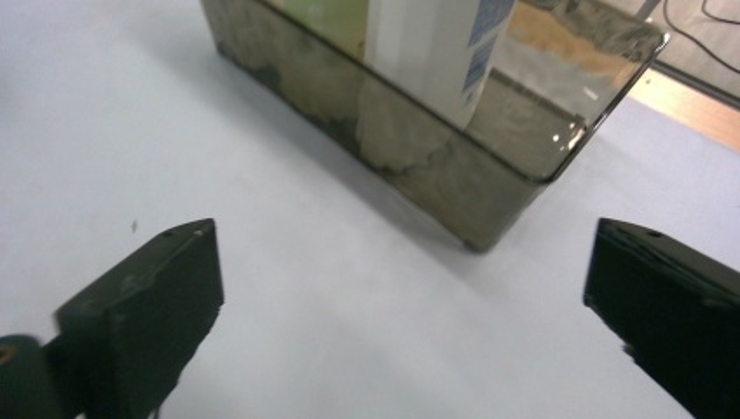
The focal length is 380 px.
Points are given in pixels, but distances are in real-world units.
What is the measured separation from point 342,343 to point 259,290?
0.053 m

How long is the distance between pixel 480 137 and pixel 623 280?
20.3 cm

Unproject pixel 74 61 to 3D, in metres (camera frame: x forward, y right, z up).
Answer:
(0.283, -0.222, 0.110)

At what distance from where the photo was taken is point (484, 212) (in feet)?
0.616

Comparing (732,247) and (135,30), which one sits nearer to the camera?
(732,247)

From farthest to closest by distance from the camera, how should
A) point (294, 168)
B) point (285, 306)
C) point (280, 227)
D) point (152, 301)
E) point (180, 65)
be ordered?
point (180, 65) > point (294, 168) > point (280, 227) > point (285, 306) > point (152, 301)

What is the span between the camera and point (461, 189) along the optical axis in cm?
18.9

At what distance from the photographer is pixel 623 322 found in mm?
77

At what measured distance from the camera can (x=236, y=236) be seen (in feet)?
0.715

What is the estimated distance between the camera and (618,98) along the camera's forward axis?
0.184 meters

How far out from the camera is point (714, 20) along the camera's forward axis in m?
1.504

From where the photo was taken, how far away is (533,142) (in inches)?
10.52

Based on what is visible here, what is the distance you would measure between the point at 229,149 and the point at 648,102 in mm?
348

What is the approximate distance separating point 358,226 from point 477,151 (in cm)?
8.9

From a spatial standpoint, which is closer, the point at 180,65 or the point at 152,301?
the point at 152,301

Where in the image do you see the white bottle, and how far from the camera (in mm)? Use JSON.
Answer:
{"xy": [435, 51], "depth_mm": 176}

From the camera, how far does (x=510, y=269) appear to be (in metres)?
0.217

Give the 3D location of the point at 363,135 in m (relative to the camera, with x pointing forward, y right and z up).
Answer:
(0.222, -0.003, 0.043)
